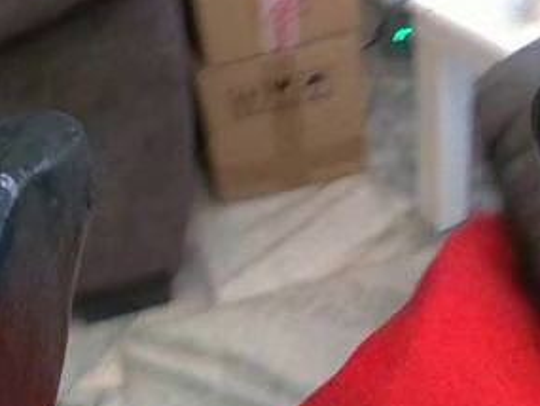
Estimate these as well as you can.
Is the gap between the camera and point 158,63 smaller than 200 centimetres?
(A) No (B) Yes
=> (B) Yes
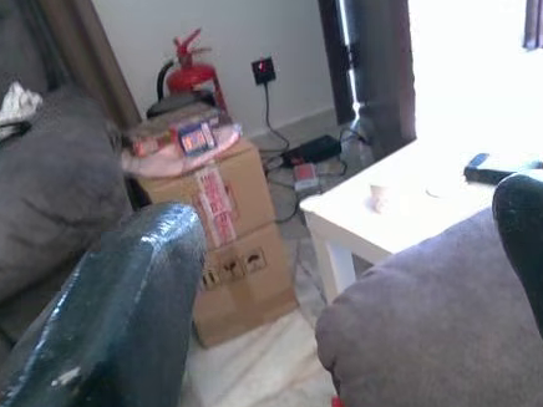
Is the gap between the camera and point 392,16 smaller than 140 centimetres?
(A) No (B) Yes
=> (B) Yes
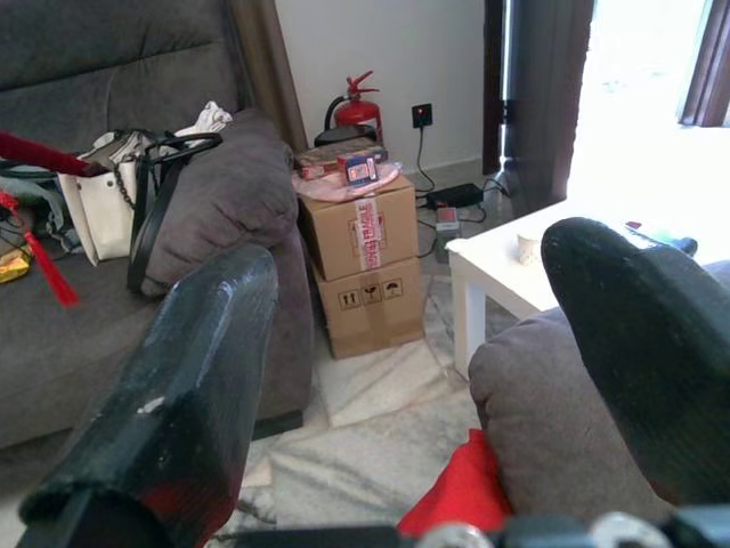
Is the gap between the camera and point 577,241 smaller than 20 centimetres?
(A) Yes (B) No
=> (A) Yes
